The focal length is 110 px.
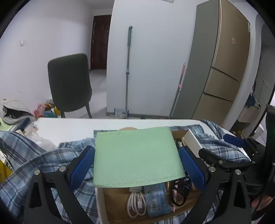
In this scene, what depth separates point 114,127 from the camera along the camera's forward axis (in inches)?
12.13

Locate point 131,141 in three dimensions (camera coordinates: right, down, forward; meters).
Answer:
(-0.007, 0.030, 0.120)

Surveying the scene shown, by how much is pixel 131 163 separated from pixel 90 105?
5.976 feet

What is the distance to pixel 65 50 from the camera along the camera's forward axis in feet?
5.460

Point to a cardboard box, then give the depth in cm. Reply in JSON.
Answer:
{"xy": [116, 203], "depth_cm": 14.4}

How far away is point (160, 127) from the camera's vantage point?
5.30 inches

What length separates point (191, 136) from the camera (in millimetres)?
256

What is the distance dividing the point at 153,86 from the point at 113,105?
23.67 inches

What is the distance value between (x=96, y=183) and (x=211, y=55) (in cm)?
105.4

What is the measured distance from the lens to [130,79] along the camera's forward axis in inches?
47.52

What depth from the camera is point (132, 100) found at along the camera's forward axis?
138.4 cm

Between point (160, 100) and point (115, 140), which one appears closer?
point (115, 140)

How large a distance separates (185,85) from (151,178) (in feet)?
4.259

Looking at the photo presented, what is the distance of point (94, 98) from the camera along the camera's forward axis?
6.378 feet

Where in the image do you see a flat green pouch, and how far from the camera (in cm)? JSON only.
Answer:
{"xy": [135, 155], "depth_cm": 10.9}

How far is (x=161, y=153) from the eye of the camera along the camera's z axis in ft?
0.362

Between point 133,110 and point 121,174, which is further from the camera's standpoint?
point 133,110

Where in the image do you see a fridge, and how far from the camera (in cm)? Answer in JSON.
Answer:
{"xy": [220, 65], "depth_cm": 61.8}

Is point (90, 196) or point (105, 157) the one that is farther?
point (90, 196)

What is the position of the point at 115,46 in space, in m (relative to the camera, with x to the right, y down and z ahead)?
(-0.238, -0.759, 0.959)
